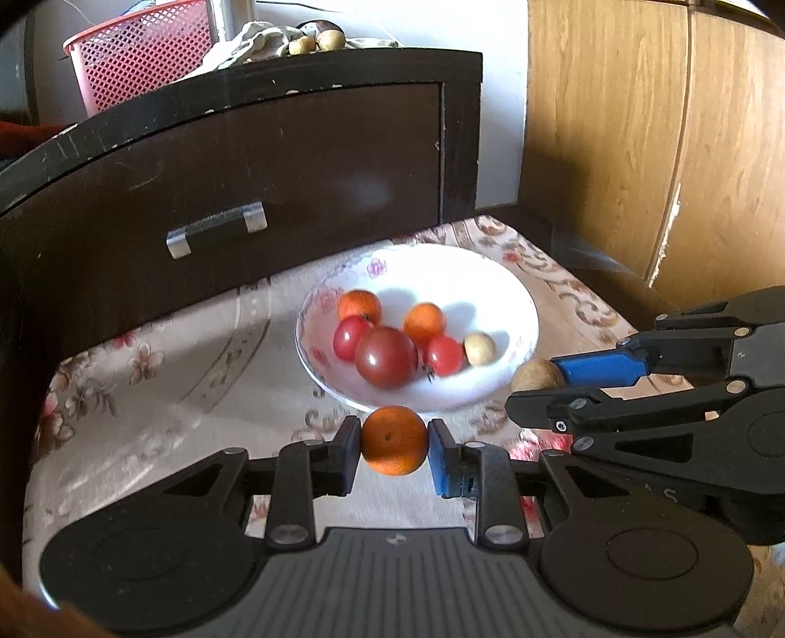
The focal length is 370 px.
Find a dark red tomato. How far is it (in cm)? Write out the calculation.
Position in the image: (385, 359)
Edge pixels: (357, 346), (416, 370)
Size in pixels = √((416 - 357)² + (370 - 346)²) = 64 px
True size ≈ 4.2 cm
Depth = focal length × true size / size in pixels = 370 × 4.2 / 64 = 24.3 cm
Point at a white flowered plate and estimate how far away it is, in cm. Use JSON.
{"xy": [478, 295], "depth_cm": 30.9}
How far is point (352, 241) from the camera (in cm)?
35.8
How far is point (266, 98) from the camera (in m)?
0.24
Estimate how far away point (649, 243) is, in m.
0.58
